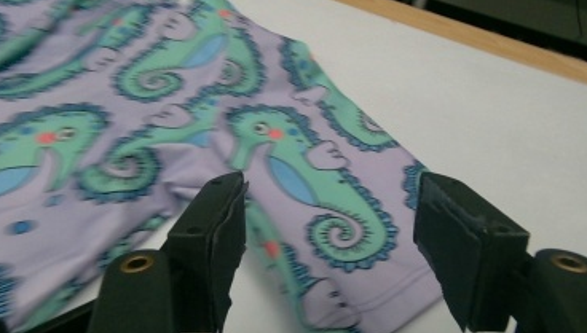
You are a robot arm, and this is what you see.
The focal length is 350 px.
Operator: Roughly how much farther back than the sleeve seen at column 340, row 223 is the spot at column 458, row 117 (centimetres)? Reply in plain English.
Robot: Looks like 7.2 centimetres.
Operator: Roughly how much farther back than the spot at column 147, row 258 is the spot at column 382, row 128 (centimetres)? Reply in plain English.
Robot: Looks like 14.3 centimetres.
Operator: Roughly how much farther back than the spot at column 83, row 290 is the spot at column 321, row 24 (centimetres)? Reply in plain English.
Robot: Looks like 16.8 centimetres.
Operator: Estimate how far from the lens the spot at column 327, row 23 is. I need it in centimetres. Reply in plain English.
Robot: That's 30.7 centimetres.
Operator: the depth at the spot at column 563, row 125 (centimetres)? Reply in plain English.
Robot: Approximately 24.2 centimetres.
Operator: how far is it the sleeve seen at column 340, row 223 to the spot at column 382, row 128
I need it in centimetres. Reply in plain English.
Robot: Straight line: 7.5 centimetres.
